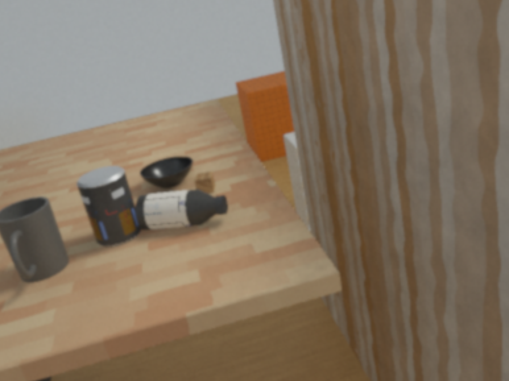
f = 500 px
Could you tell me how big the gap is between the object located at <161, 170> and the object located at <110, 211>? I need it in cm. around 10.8 cm
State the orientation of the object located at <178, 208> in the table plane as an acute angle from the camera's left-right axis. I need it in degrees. around 9°
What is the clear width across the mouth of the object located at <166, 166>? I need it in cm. around 10.1 cm
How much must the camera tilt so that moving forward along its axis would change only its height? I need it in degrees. around 66°
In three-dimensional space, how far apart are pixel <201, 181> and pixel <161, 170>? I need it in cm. around 15.0 cm
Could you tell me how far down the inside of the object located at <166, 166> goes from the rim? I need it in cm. around 2.8 cm
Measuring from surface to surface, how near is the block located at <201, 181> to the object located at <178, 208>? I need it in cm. around 7.7 cm
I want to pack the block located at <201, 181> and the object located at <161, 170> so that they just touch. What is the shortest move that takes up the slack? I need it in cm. around 2.9 cm
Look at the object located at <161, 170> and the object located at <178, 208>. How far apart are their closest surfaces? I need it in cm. around 9.6 cm
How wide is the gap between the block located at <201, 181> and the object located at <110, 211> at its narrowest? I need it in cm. around 12.3 cm
